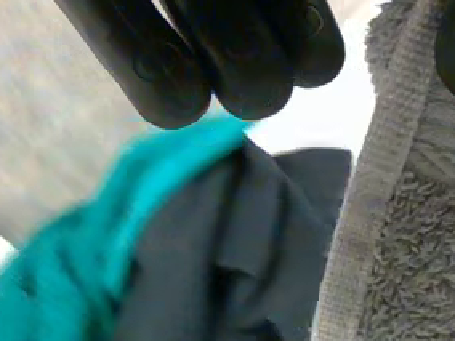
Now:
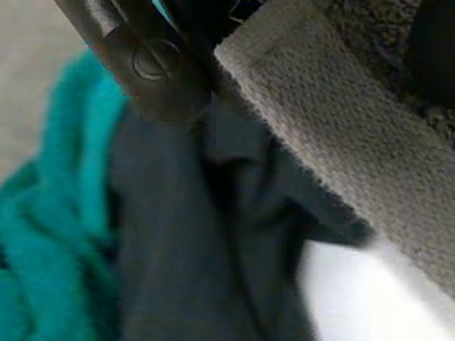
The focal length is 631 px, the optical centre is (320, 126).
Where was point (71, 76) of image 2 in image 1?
[137, 155]
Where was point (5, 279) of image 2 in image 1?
[25, 302]
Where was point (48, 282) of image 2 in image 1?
[58, 318]
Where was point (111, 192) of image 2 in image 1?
[133, 261]
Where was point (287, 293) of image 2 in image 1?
out of view
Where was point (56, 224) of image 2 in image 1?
[82, 270]
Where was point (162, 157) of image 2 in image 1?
[181, 249]
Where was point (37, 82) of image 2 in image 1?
[113, 129]
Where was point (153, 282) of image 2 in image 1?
out of view
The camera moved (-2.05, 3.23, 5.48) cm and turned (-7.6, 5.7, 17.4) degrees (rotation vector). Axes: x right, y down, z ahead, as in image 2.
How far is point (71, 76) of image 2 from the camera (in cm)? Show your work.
Same point in image 1: (137, 155)
Lens distortion: small
Corrected for the turn = (137, 155) rotated by (7.6, -5.7, -17.4) degrees = (73, 137)
Disparity in y = 137 - 76 = 61 px
Pixels from centre = 137 - 126 = 11 px
Depth = (focal length × move down - pixels from centre × move ahead) / disparity = (631 × 3.23 - 11 × 5.48) / 61 = (2038.13 - 60.28) / 61 = 1977.85 / 61 = 32.4 cm
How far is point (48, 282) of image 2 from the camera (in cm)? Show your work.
Same point in image 1: (58, 318)
Lens distortion: small
Corrected for the turn = (58, 318) rotated by (7.6, -5.7, -17.4) degrees = (53, 315)
Disparity in y = 315 - 282 = 33 px
Pixels from centre = 315 - 126 = 189 px
Depth = (focal length × move down - pixels from centre × move ahead) / disparity = (631 × 3.23 - 189 × 5.48) / 33 = (2038.13 - 1035.72) / 33 = 1002.41 / 33 = 30.4 cm
